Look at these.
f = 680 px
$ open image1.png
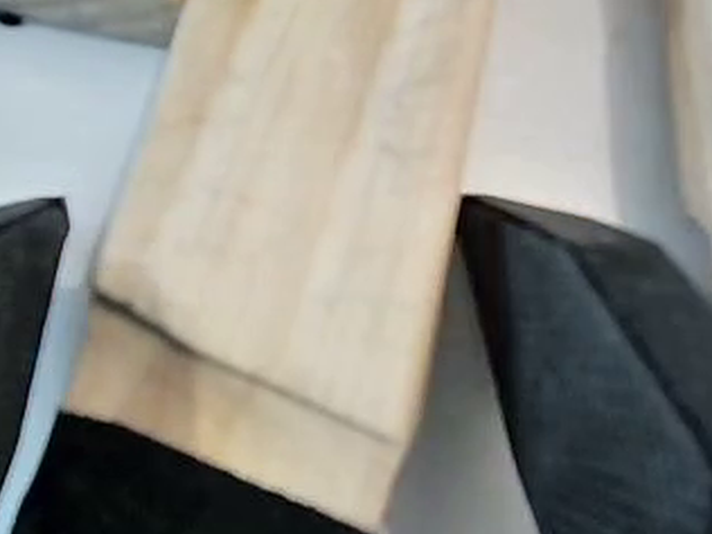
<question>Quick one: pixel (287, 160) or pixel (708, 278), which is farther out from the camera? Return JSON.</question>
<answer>{"value": "pixel (708, 278)"}</answer>
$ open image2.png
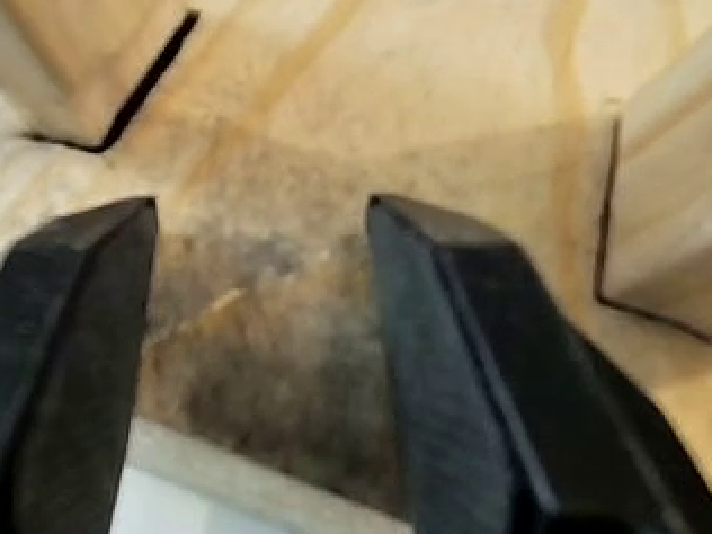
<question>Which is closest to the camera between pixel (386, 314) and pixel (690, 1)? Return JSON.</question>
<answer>{"value": "pixel (386, 314)"}</answer>
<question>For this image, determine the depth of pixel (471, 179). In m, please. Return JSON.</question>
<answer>{"value_m": 0.116}</answer>
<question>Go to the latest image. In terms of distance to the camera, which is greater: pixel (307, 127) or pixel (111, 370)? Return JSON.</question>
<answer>{"value": "pixel (307, 127)"}</answer>
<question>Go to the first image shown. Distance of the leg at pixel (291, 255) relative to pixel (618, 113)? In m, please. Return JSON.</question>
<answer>{"value_m": 0.061}</answer>
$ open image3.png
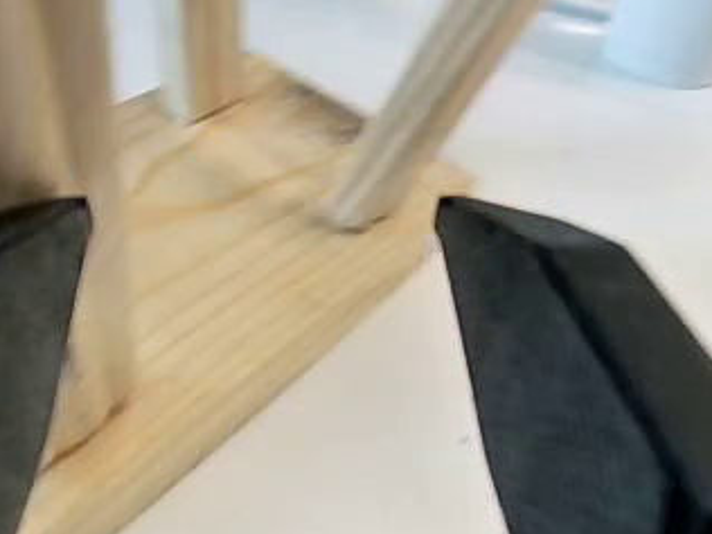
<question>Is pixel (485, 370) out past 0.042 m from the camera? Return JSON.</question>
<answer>{"value": true}</answer>
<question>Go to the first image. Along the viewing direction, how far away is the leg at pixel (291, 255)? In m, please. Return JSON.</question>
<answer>{"value_m": 0.084}</answer>
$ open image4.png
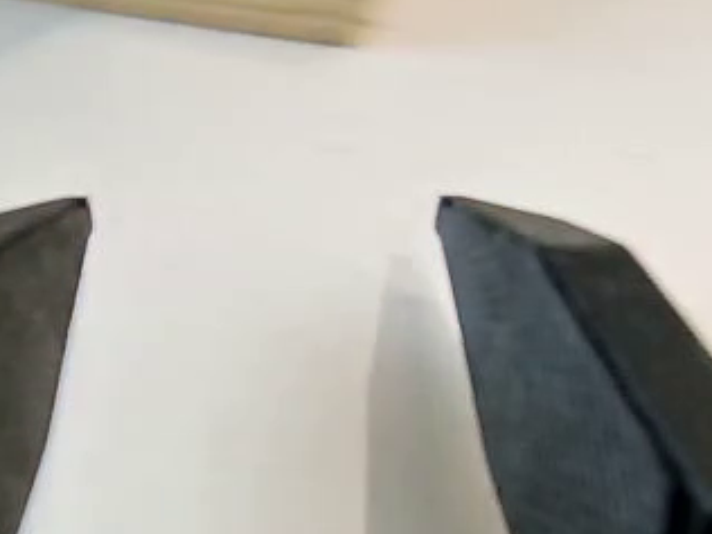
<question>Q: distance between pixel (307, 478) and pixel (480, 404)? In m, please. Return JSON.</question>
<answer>{"value_m": 0.031}</answer>
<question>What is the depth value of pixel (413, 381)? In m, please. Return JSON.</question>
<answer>{"value_m": 0.114}</answer>
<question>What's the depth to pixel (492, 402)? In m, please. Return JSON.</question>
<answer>{"value_m": 0.086}</answer>
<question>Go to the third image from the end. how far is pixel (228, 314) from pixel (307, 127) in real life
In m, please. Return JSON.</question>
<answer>{"value_m": 0.038}</answer>
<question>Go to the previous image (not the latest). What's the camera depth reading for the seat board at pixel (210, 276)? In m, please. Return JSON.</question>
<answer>{"value_m": 0.229}</answer>
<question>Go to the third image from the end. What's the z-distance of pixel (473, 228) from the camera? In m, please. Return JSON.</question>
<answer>{"value_m": 0.084}</answer>
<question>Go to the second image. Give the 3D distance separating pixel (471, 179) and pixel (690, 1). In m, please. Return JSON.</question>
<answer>{"value_m": 0.065}</answer>
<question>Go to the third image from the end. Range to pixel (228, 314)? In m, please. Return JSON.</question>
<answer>{"value_m": 0.100}</answer>
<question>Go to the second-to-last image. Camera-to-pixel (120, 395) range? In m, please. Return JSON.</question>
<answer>{"value_m": 0.183}</answer>
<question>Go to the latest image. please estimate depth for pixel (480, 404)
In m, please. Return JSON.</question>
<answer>{"value_m": 0.090}</answer>
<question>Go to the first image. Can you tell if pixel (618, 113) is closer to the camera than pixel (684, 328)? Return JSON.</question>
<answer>{"value": false}</answer>
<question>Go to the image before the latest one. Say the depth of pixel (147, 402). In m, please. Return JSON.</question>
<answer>{"value_m": 0.190}</answer>
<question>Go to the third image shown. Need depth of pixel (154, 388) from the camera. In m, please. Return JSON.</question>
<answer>{"value_m": 0.194}</answer>
